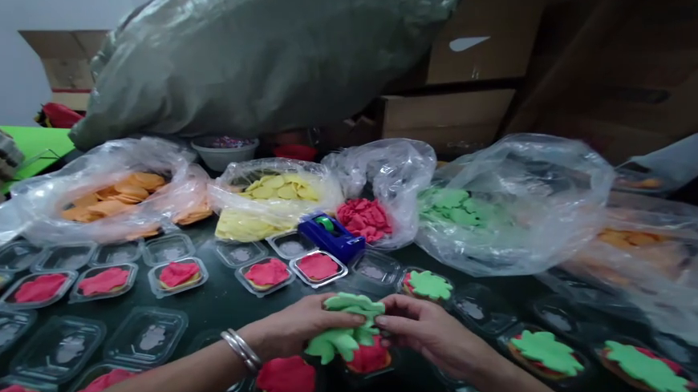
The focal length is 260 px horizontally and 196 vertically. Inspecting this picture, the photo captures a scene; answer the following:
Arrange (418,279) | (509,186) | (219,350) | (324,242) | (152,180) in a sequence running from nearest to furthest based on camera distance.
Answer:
1. (219,350)
2. (418,279)
3. (324,242)
4. (509,186)
5. (152,180)

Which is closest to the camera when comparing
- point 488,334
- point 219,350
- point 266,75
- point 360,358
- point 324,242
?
point 219,350

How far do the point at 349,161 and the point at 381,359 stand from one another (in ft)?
1.91

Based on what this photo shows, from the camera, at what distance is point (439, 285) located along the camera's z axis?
17.52 inches

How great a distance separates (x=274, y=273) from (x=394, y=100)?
1.16 metres

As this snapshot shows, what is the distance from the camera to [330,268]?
0.45 metres

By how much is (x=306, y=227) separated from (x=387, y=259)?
0.18 meters

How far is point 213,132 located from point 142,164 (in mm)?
301

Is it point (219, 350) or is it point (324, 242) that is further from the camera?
point (324, 242)

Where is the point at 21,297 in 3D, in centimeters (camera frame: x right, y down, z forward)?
(-50.2, 20.3, 27.3)

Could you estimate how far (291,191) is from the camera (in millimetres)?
715

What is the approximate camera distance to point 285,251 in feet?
1.64

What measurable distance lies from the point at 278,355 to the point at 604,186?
55.0 cm

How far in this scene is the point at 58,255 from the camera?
38.4cm

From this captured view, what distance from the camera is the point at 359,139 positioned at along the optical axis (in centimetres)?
161.2

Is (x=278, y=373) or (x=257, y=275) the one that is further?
(x=257, y=275)

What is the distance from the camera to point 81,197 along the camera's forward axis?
20.90 inches

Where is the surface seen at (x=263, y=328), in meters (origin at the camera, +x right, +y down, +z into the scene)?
(-0.087, 0.182, 0.233)

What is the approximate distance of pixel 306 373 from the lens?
274 mm

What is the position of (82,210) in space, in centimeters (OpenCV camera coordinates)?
(-66.9, 4.1, 51.8)

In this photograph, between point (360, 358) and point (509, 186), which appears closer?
point (360, 358)

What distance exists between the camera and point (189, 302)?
356 millimetres

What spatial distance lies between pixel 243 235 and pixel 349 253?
0.763ft
